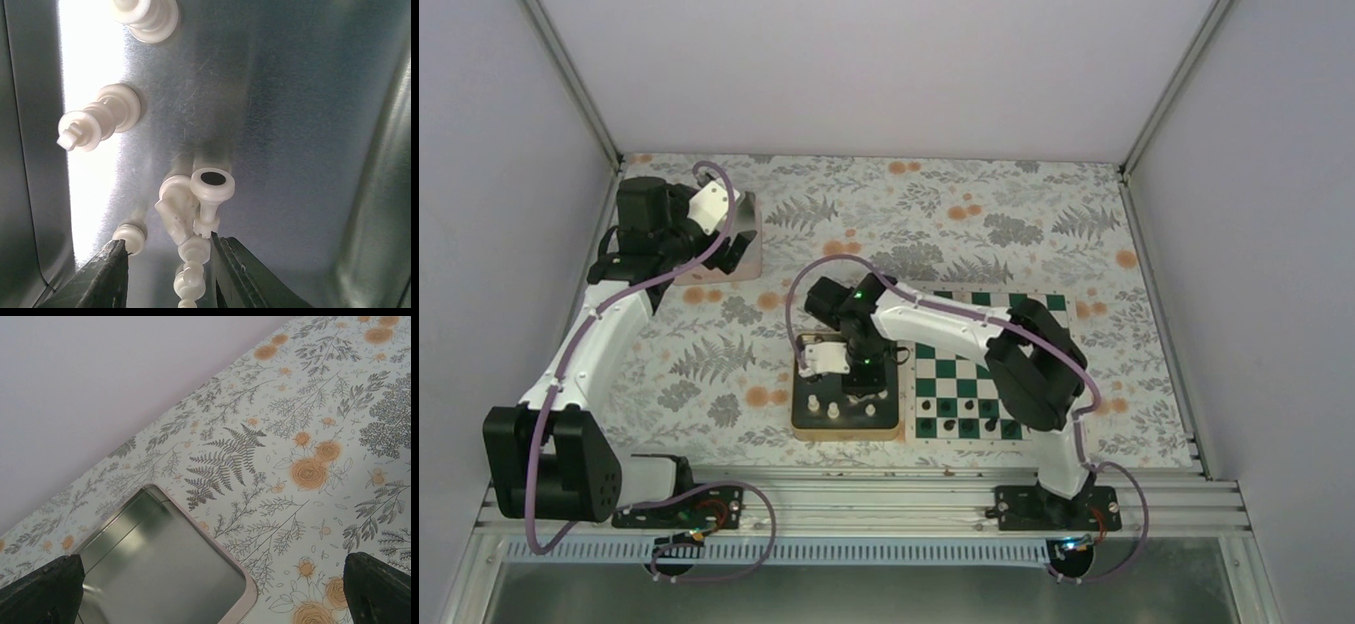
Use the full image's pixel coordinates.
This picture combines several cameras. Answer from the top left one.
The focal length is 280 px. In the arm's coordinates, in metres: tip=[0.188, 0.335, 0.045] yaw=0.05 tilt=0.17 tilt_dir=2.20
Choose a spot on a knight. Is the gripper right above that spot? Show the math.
Knight: pixel (174, 209)
Where the gripper would land: (175, 246)
Gap right in the picture: about -0.001 m
Gap up in the picture: about 0.012 m
Picture right, in the arm's axes = (cos(yaw), sin(yaw)) = (cos(0.05), sin(0.05)) = (0.999, 0.050)
Picture up, in the arm's axes = (-sin(yaw), cos(yaw)) = (-0.050, 0.999)
Move = gap right * picture right + gap up * picture up = -0.001 * (0.999, 0.050) + 0.012 * (-0.050, 0.999) = (-0.002, 0.012) m
New position = tip + move = (0.188, 0.335) + (-0.002, 0.012) = (0.186, 0.347) m
Length of the move = sqrt((-0.002)^2 + 0.012^2) = 0.012 m
Lined up (within 0.02 m)? 0.012 < 0.02, so yes
